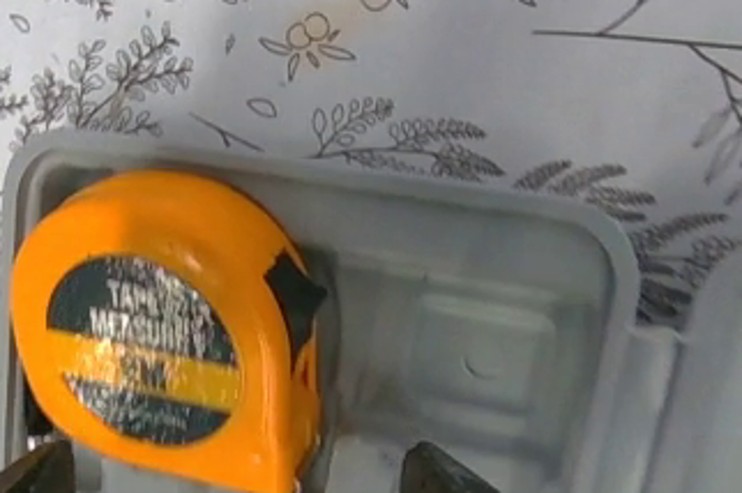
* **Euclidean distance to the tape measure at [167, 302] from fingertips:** 3.2 cm
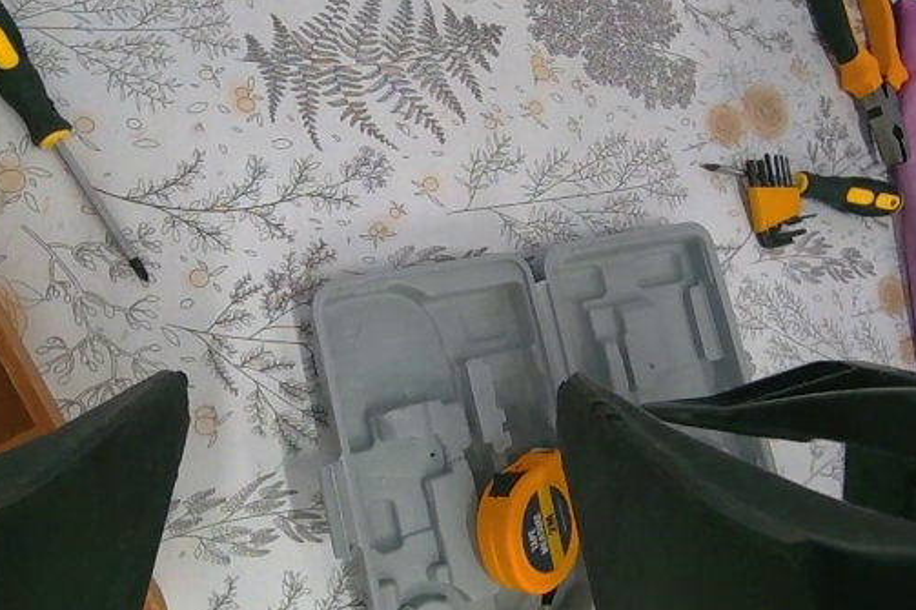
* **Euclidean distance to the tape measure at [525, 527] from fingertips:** 21.0 cm
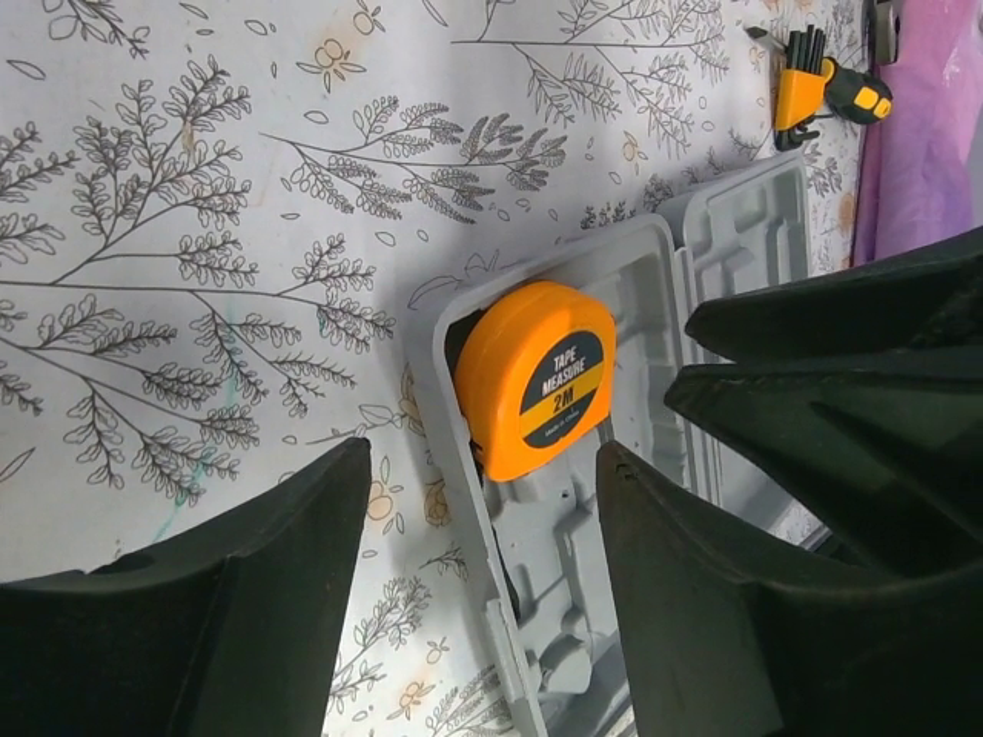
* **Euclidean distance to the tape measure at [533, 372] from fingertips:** 3.4 cm
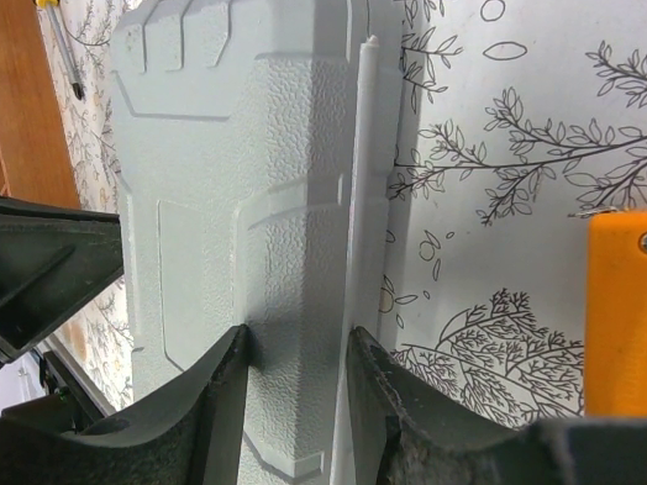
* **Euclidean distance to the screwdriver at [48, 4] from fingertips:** 33.7 cm
